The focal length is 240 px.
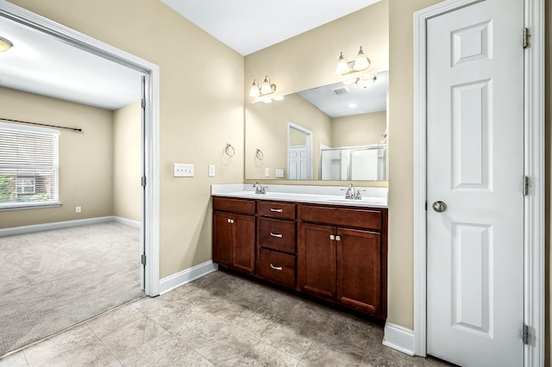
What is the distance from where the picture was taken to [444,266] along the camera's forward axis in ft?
4.43

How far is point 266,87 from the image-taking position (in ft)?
9.03

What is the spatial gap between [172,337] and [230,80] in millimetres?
2609

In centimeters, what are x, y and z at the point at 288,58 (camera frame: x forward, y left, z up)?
(268, -14, 142)

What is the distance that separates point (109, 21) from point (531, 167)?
2.82 m

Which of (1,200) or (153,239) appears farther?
(1,200)

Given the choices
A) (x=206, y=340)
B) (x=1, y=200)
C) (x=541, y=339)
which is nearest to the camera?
(x=541, y=339)

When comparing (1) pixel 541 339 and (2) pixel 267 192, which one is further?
(2) pixel 267 192

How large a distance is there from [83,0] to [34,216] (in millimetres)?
4565

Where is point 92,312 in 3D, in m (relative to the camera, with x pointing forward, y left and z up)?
(1.83, 1.42, -1.00)

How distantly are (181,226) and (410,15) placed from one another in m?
2.43

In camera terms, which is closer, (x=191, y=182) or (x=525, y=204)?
(x=525, y=204)

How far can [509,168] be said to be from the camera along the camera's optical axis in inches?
47.1

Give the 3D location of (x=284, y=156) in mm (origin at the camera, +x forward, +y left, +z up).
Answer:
(2740, -95, 315)

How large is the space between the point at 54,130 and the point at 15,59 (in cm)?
175

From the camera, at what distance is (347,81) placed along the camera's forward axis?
2277 millimetres

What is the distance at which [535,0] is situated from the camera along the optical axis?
1126mm

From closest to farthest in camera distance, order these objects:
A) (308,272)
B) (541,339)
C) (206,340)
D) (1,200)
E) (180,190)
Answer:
1. (541,339)
2. (206,340)
3. (308,272)
4. (180,190)
5. (1,200)

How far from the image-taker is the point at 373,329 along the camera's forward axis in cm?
166

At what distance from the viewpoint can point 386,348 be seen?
1.47 meters

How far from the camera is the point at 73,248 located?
136 inches

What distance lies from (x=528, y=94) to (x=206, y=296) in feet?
8.27

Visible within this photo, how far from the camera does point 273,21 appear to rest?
236 cm
